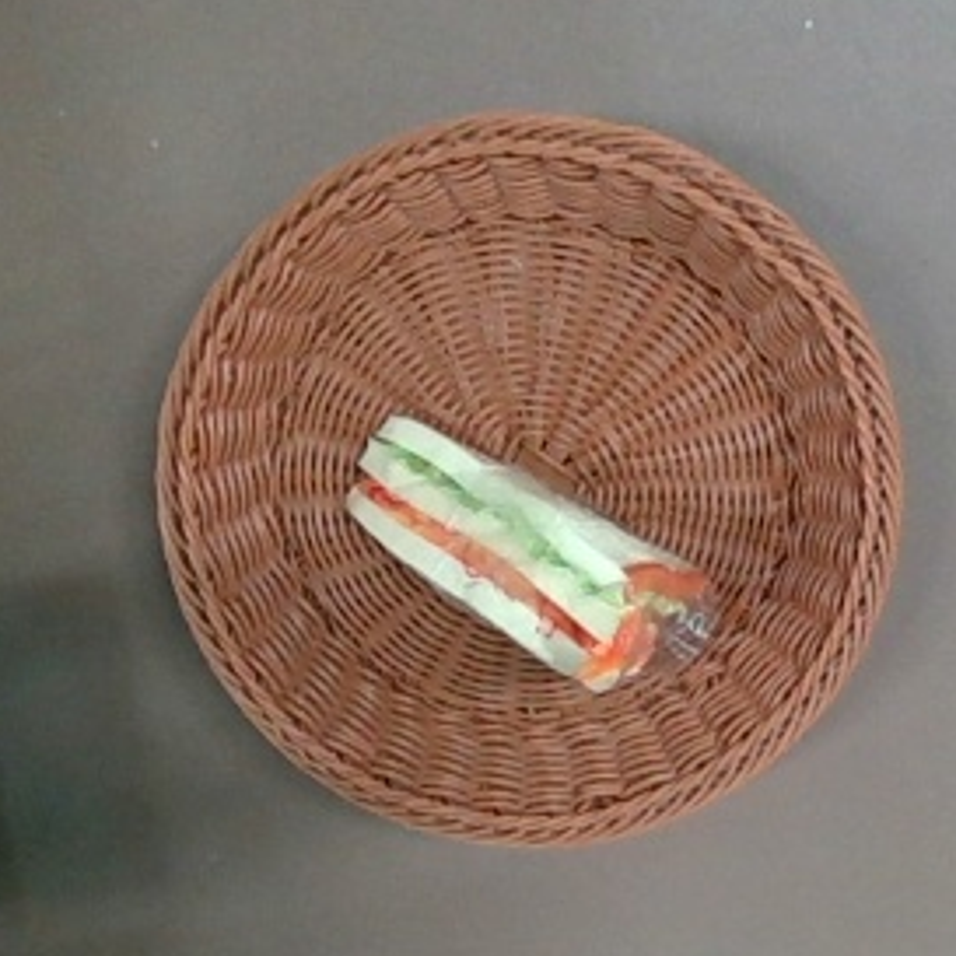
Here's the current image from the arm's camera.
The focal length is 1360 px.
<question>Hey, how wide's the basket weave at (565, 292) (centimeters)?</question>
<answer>29.0 centimeters</answer>
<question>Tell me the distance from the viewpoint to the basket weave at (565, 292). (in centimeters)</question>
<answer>55.1 centimeters</answer>
